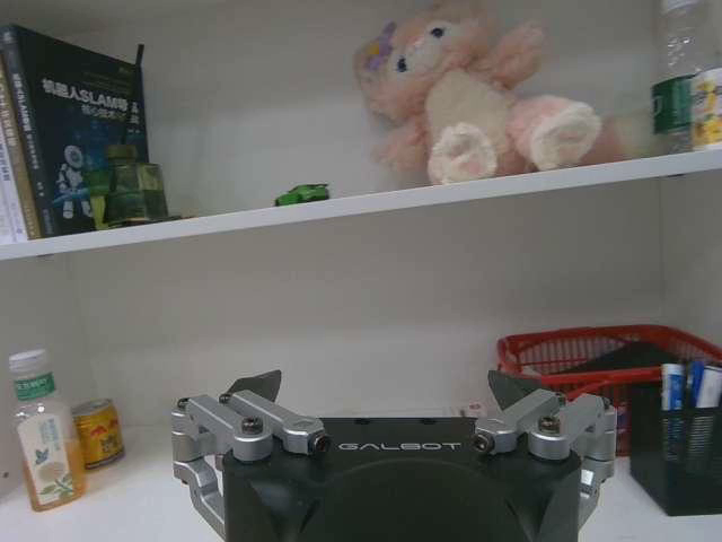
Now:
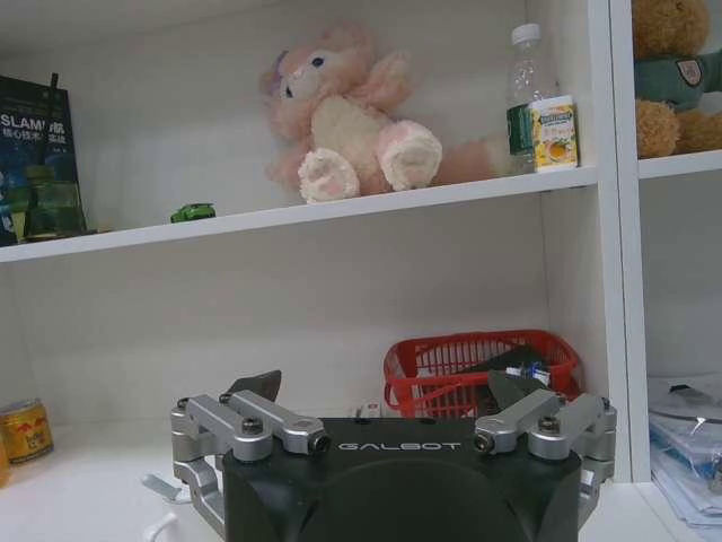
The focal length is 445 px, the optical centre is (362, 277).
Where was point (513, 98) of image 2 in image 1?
[667, 71]
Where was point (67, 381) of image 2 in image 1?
[129, 380]
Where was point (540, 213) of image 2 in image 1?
[659, 201]
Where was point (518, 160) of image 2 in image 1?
[665, 139]
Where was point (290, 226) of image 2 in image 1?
[383, 214]
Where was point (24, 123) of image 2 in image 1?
[101, 100]
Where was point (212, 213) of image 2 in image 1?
[326, 195]
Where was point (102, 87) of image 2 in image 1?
[179, 63]
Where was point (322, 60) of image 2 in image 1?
[441, 30]
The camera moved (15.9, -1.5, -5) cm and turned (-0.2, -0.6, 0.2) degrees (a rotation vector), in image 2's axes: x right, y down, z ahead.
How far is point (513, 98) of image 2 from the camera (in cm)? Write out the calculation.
Same point in image 1: (667, 71)
Lens distortion: small
Without the rotation = (667, 71) rotated by (0.2, 0.6, -0.2) degrees = (674, 67)
Disparity in x = 674 - 513 = 161 px
Pixels from centre = 674 - 362 = 312 px
Depth = (focal length * move right - pixels from centre * move ahead) / disparity = (445 * 15.9 - 312 * (-5)) / 161 = (7075.5 - (-1560)) / 161 = 8635.5 / 161 = 53.6 cm
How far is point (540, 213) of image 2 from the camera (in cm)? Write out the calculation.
Same point in image 1: (659, 201)
Lens distortion: small
Without the rotation = (659, 201) rotated by (0.2, 0.6, -0.2) degrees = (666, 198)
Disparity in x = 666 - 540 = 126 px
Pixels from centre = 666 - 362 = 304 px
Depth = (focal length * move right - pixels from centre * move ahead) / disparity = (445 * 15.9 - 304 * (-5)) / 126 = (7075.5 - (-1520)) / 126 = 8595.5 / 126 = 68.2 cm
